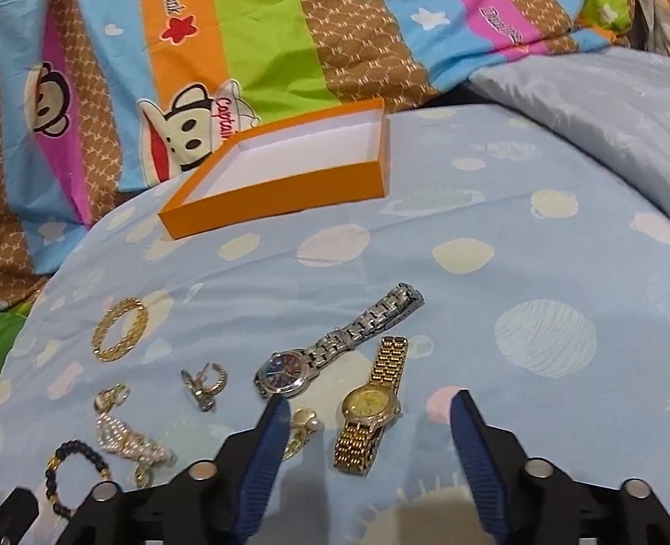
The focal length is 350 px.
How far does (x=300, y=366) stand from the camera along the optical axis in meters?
0.160

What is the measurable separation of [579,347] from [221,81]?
60.2cm

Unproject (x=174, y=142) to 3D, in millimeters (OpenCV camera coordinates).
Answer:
(-263, -216, 511)

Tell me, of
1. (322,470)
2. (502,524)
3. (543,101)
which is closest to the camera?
(502,524)

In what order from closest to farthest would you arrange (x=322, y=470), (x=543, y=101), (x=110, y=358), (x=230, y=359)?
1. (x=322, y=470)
2. (x=230, y=359)
3. (x=110, y=358)
4. (x=543, y=101)

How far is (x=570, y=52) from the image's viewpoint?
473 millimetres

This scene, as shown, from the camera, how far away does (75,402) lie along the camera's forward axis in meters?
0.194

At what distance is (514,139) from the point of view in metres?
0.300

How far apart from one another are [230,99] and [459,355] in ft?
1.793

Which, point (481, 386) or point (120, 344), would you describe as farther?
point (120, 344)

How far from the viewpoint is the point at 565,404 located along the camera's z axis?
112 mm

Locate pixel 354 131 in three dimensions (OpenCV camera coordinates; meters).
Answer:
(0.020, -0.170, 0.404)

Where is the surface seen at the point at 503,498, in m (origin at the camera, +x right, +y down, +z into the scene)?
(0.036, 0.049, 0.059)

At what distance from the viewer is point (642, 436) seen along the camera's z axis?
8.7cm

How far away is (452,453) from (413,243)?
0.429 feet

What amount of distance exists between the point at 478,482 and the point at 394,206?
0.204m

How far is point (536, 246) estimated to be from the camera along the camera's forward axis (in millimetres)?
183

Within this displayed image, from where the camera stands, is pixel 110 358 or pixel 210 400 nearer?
pixel 210 400

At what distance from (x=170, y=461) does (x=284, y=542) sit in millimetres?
74

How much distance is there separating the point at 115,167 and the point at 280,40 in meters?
0.364

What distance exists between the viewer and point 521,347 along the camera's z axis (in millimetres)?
138

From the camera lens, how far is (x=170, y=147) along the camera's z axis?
0.520 metres
